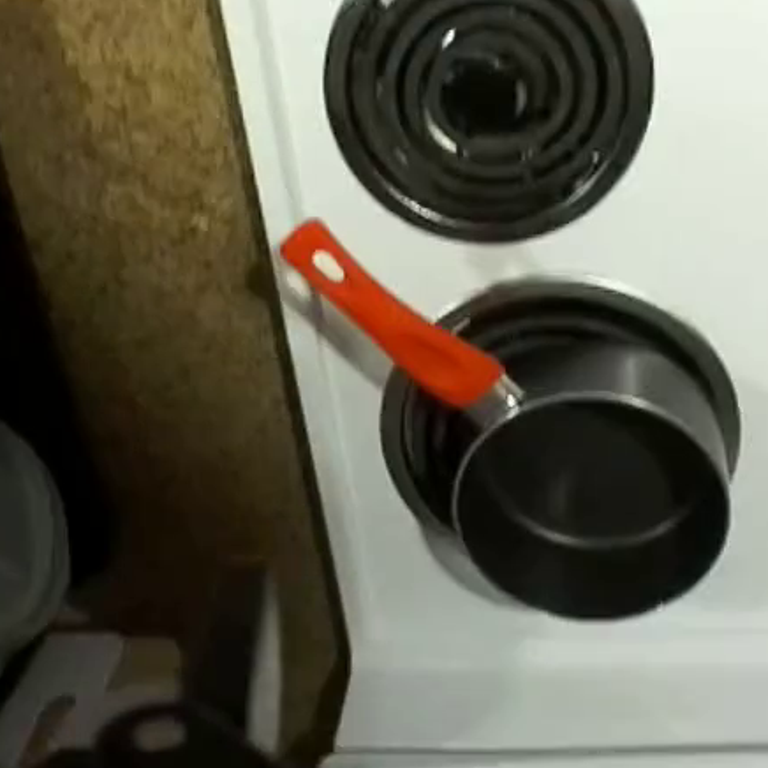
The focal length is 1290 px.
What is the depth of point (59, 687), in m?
0.943
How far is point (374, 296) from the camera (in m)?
0.786
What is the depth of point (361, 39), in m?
0.822
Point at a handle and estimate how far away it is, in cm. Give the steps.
Position in the image: (444, 363)
Opposite edges: (286, 237), (484, 395)
Span in the image = sqrt((484 - 286)**2 + (395 - 237)**2) = 253 px
Real span ~ 16.9 cm
Distance = focal length * real span / span in the image = 1290 * 16.9 / 253 = 86.2 cm
